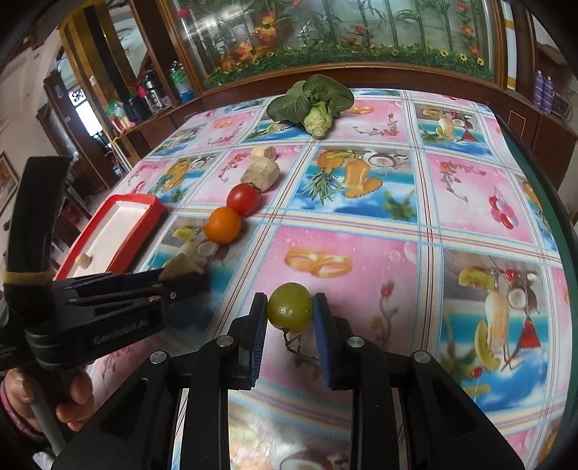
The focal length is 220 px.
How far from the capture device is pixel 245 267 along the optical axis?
0.18 m

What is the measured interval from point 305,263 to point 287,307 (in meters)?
0.07

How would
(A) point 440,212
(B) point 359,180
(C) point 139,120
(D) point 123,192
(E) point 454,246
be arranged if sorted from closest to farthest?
(E) point 454,246
(A) point 440,212
(B) point 359,180
(D) point 123,192
(C) point 139,120

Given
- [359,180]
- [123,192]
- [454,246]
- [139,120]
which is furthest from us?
[139,120]

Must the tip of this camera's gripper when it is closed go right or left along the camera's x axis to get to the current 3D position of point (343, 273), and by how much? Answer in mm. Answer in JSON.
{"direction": "right", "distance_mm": 40}

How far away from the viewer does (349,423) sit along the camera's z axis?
0.09 meters

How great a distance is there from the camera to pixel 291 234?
0.19 m

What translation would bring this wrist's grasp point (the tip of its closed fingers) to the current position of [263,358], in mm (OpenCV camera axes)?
(-17, 41, 3)

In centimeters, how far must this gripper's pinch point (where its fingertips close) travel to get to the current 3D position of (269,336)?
3.3

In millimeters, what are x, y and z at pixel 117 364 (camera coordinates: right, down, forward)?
(-165, 120, 144)

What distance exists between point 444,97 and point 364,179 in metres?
0.29

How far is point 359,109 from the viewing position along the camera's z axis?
31.1 centimetres

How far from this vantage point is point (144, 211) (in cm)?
29.0

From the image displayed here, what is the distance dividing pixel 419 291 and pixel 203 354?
13.9 centimetres

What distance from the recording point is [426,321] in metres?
0.12

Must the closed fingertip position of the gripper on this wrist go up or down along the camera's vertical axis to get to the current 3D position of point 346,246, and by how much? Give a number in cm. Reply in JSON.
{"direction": "up", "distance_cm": 3.3}

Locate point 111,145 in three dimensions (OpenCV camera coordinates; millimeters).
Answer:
(-1662, -906, 1462)

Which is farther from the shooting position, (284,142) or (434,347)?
(284,142)

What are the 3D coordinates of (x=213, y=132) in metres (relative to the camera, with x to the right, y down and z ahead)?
(-0.157, -0.231, 0.416)

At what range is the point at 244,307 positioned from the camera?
6.28 inches

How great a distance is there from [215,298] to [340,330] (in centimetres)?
11.8

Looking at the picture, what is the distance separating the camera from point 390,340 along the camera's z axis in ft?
0.39

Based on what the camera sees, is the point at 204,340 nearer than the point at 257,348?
No

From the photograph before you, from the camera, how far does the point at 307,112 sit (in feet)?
0.89

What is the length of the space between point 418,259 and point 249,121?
1.285 feet

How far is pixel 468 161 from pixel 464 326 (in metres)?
0.21

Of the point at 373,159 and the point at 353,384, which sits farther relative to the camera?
the point at 373,159
